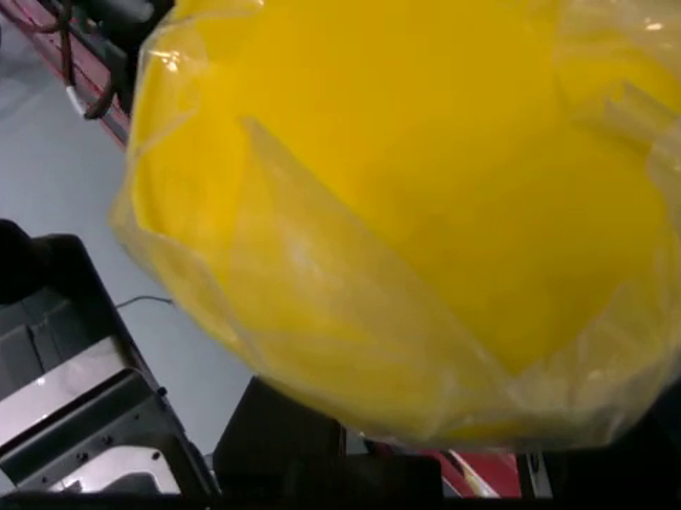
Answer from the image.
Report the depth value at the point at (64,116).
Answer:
218.9 cm.
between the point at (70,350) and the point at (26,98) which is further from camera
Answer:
The point at (26,98).
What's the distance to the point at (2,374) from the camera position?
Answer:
53.5 cm.
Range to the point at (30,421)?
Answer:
49.6 cm.
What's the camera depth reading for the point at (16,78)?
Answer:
246.6 cm.
